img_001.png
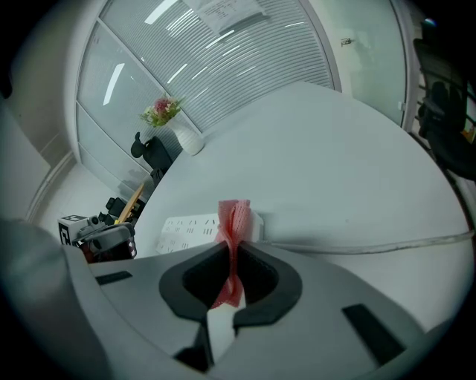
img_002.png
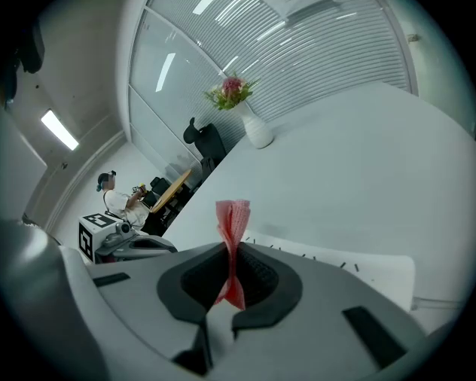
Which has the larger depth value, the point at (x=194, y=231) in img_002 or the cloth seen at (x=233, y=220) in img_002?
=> point at (x=194, y=231) in img_002
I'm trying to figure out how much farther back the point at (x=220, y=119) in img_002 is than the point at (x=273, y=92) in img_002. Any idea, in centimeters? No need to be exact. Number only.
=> 37
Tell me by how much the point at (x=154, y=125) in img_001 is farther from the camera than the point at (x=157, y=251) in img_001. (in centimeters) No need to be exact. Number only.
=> 21
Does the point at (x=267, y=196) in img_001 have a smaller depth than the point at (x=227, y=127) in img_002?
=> yes
